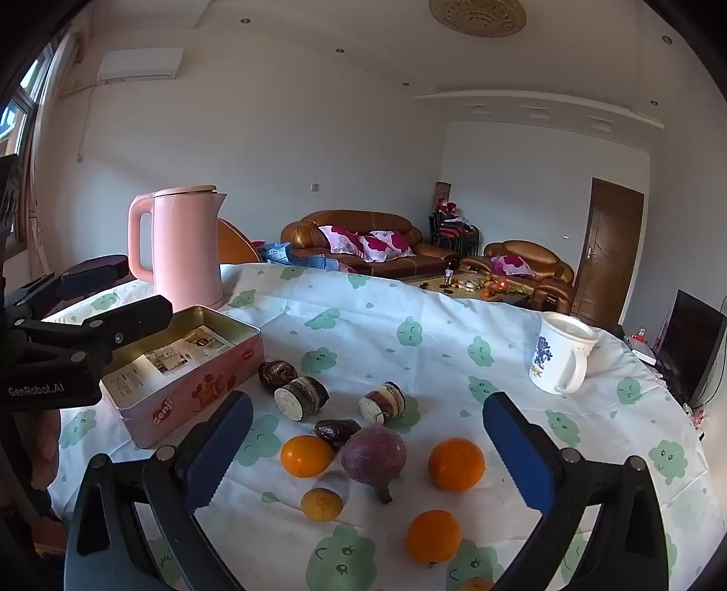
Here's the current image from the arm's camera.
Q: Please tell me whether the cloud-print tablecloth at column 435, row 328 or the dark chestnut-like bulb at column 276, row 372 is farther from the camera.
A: The cloud-print tablecloth
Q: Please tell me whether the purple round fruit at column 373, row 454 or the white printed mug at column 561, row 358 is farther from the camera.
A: The white printed mug
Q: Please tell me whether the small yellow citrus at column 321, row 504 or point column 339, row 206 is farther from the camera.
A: Point column 339, row 206
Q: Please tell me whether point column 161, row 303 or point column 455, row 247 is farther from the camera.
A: Point column 455, row 247
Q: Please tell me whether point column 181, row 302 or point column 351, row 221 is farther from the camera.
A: Point column 351, row 221
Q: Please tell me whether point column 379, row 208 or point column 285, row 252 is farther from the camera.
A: Point column 379, row 208
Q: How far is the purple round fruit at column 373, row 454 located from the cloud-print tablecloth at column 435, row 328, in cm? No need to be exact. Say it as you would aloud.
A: Thirty-one centimetres
